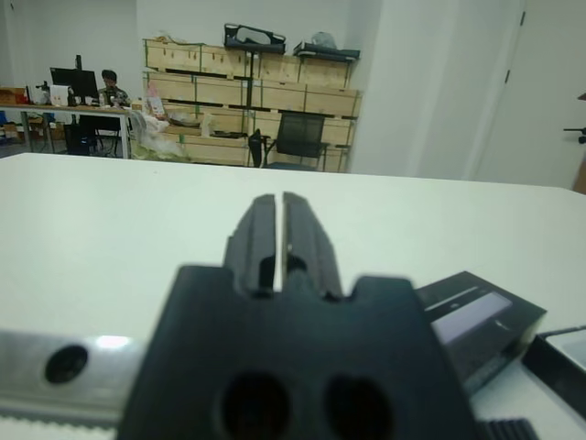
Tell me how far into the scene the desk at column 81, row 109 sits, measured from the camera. Approx. 2543 millimetres.
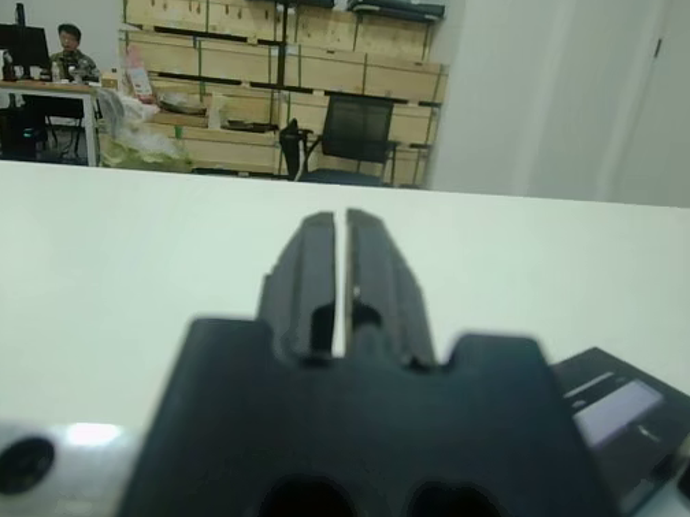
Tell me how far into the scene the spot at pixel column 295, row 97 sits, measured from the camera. Approx. 2710 millimetres.
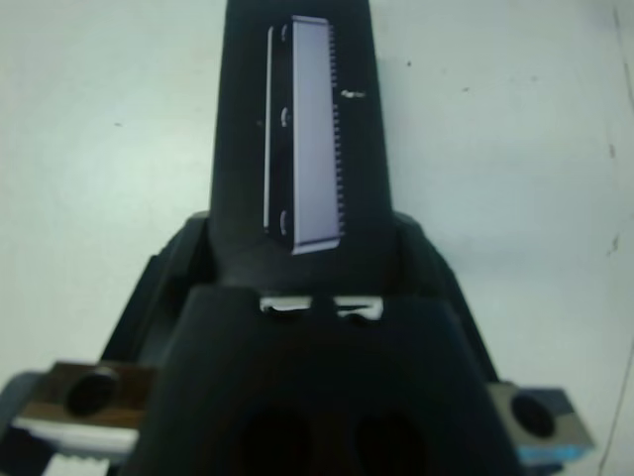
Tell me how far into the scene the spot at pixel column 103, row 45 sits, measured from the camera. Approx. 143 millimetres.
